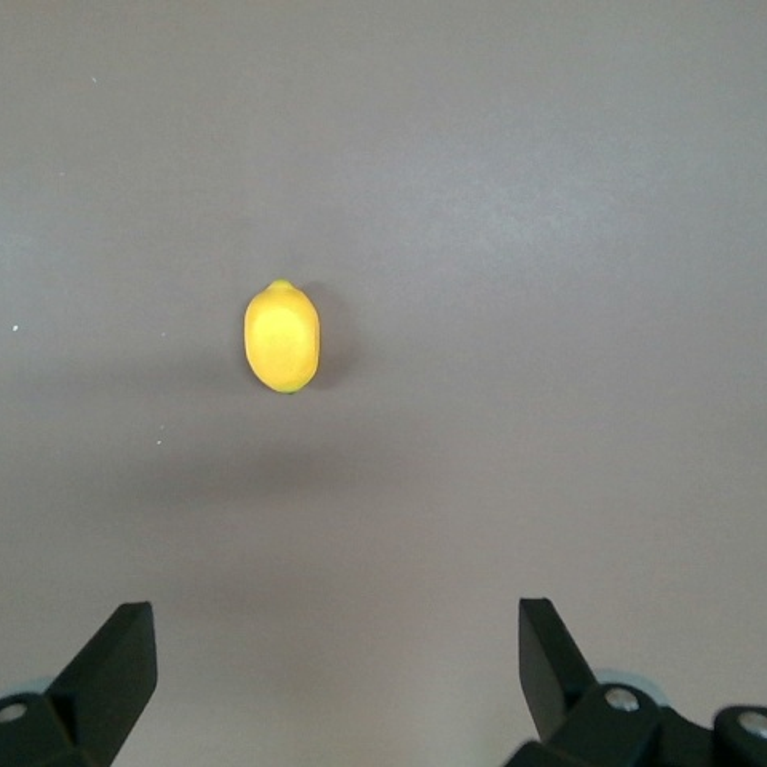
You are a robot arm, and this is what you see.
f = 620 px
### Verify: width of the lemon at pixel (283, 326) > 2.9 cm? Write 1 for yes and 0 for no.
1

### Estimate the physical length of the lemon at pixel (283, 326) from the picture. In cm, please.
approximately 9.0 cm

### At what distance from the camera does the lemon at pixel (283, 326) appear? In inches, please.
approximately 18.8 in

